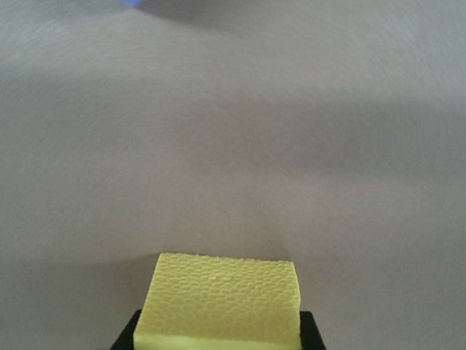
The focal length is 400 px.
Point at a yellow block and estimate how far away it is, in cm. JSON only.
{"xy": [219, 340], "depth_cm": 13.2}
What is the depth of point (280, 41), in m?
0.155
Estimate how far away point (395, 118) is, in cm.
16.6
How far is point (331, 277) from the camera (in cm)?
18.8
